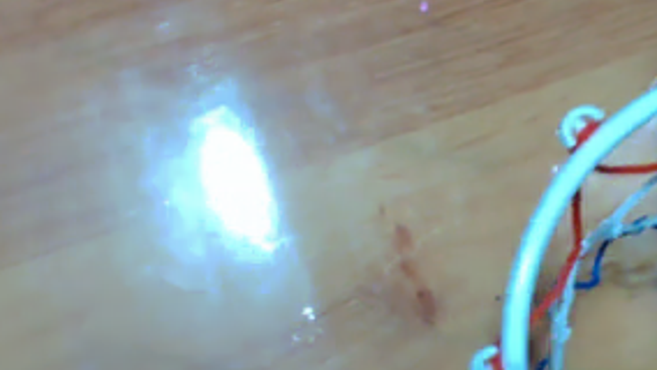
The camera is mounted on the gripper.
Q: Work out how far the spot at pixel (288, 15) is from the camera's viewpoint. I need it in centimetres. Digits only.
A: 51
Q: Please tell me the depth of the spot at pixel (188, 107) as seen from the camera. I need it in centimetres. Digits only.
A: 51
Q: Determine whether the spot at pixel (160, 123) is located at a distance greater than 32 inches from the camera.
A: Nope
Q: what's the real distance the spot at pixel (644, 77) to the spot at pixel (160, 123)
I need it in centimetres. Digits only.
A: 24
